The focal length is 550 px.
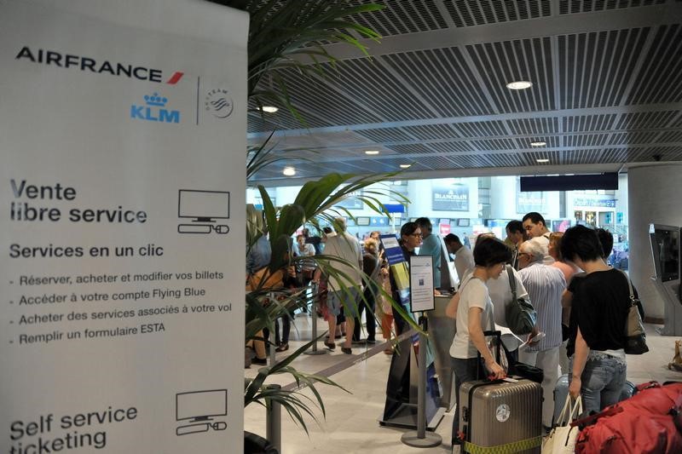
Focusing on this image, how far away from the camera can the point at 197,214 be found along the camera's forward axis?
1.41 meters

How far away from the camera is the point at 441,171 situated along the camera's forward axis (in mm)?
10938

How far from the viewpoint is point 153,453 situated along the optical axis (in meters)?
1.35

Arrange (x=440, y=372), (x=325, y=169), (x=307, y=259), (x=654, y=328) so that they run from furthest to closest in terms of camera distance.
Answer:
(x=325, y=169) → (x=654, y=328) → (x=440, y=372) → (x=307, y=259)

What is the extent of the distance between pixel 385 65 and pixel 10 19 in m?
3.19

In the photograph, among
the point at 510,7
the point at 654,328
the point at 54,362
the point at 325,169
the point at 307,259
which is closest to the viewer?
the point at 54,362

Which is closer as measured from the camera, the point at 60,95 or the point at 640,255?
the point at 60,95

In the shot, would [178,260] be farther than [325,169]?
No

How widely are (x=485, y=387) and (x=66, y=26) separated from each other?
2.57 meters

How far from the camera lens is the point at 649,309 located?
8.96 metres

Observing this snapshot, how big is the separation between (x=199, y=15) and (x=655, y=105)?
5215mm

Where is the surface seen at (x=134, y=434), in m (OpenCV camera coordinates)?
(-0.49, 0.50, 1.32)

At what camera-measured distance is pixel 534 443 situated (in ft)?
10.0

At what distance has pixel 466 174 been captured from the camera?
1080 centimetres

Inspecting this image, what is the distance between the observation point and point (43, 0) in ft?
3.99

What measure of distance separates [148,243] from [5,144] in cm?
37

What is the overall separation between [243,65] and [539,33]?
2.52 metres

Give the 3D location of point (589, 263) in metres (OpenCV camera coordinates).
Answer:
(1.27, 0.19, 2.82)

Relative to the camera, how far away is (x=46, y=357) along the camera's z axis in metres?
1.20

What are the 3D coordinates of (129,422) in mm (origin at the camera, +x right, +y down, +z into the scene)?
(-502, 463, 1312)

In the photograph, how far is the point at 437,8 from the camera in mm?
3059

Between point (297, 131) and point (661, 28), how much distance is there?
14.3 feet

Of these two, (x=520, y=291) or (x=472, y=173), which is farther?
(x=472, y=173)
